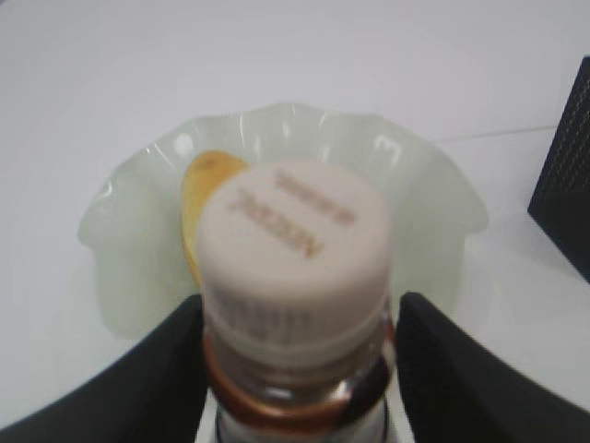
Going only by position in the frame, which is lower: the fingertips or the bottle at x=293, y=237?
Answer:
the fingertips
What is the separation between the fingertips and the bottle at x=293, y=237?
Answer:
around 5.9 cm
